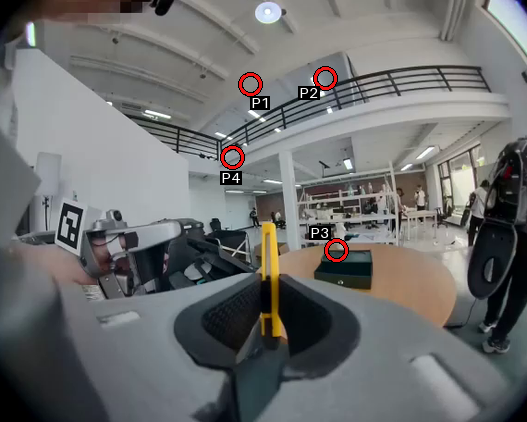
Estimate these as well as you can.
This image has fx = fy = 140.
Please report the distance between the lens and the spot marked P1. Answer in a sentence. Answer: It's 3.43 m away.
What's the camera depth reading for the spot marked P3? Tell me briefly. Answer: Roughly 0.72 m from the viewpoint.
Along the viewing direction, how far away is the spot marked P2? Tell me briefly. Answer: Depth: 3.38 m.
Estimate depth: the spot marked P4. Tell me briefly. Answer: Looks like 3.77 m.
